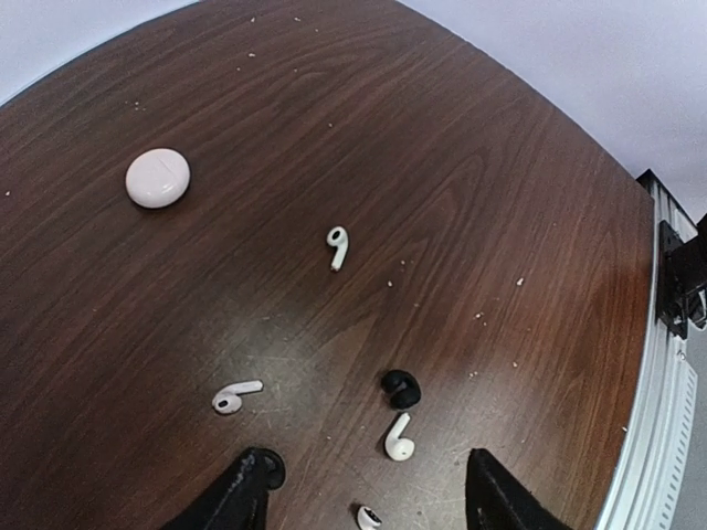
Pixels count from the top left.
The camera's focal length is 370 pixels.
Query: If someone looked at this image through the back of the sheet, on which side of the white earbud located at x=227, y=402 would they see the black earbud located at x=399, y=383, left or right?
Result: Left
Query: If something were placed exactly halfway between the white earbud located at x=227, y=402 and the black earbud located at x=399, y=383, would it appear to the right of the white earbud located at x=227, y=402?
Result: Yes
